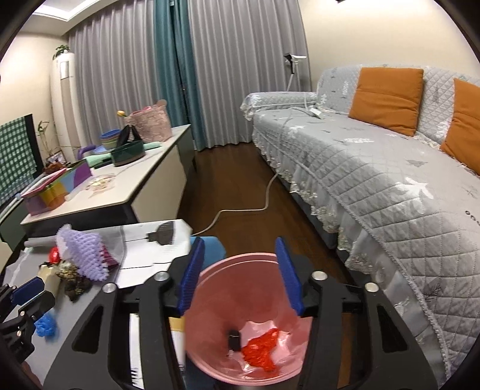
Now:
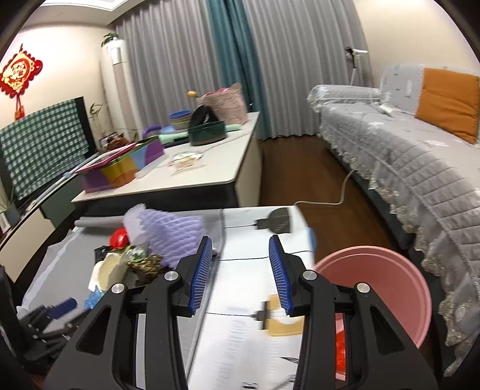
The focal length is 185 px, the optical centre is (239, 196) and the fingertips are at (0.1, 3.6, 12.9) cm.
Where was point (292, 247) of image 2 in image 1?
[170, 257]
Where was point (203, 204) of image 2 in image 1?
[111, 222]
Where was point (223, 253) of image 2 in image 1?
[123, 263]
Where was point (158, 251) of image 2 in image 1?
[77, 262]
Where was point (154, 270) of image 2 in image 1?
[73, 277]
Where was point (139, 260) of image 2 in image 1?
[64, 271]
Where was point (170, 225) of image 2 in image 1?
[78, 241]
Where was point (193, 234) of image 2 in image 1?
[92, 247]
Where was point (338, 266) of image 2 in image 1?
[229, 273]
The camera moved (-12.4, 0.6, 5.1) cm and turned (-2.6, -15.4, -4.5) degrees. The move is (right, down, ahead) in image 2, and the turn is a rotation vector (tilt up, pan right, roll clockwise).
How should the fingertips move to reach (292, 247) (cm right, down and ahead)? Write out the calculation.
Same point in image 1: (170, 257)
Lens distortion: too large to triangulate
Depth by eye ≈ 26.7 cm
Right of the camera ≈ 8.0 cm
Down from the camera ≈ 7.8 cm
Offset = (right, down, depth) − fingertips = (8.0, 7.8, 26.7) − (0.1, 3.6, 12.9) = (7.9, 4.2, 13.8) cm
Between the fingers? no
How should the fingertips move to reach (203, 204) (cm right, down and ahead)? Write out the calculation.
Same point in image 1: (111, 222)
Lens distortion: too large to triangulate
Depth by eye ≈ 34.8 cm
Right of the camera ≈ -6.9 cm
Down from the camera ≈ 1.4 cm
Offset = (right, down, depth) − fingertips = (-6.9, 1.4, 34.8) − (0.1, 3.6, 12.9) = (-7.0, -2.2, 21.9) cm
Between the fingers? no
